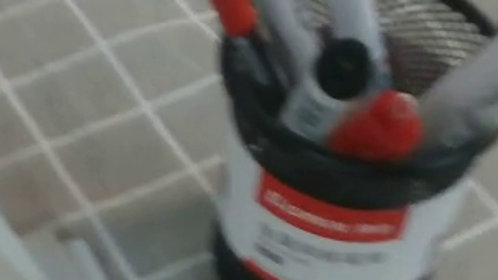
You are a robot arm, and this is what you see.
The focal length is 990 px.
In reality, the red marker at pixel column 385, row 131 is 2 cm wide.
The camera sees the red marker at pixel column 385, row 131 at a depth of 25 cm.
